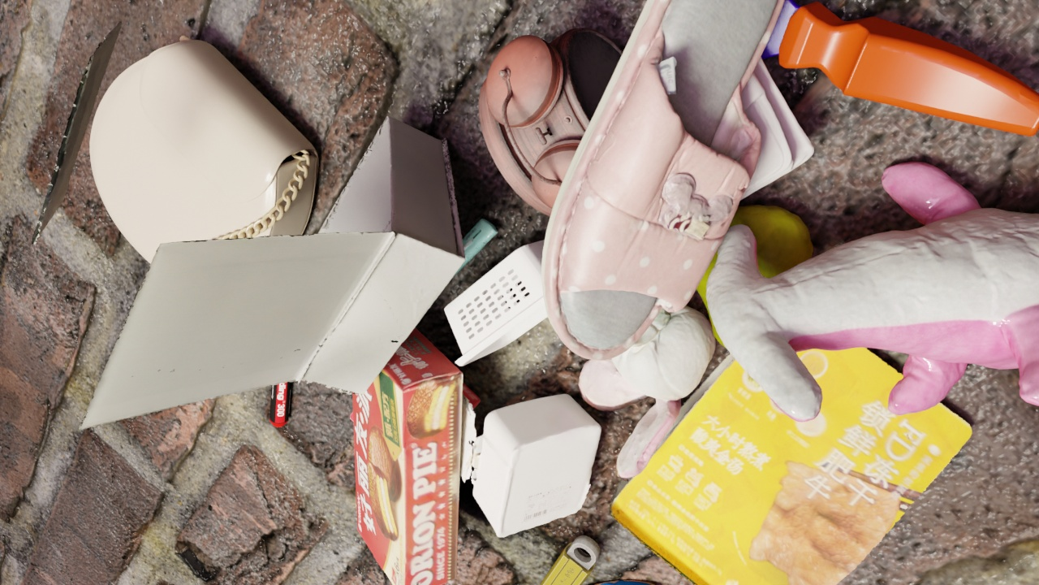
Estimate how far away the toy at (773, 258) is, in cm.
53.0
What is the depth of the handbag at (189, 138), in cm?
70.8
